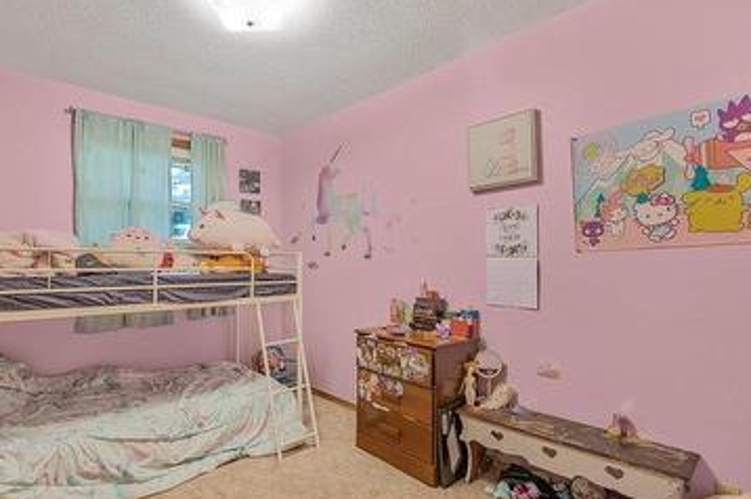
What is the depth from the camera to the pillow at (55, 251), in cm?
241.4
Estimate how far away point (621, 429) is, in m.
2.045
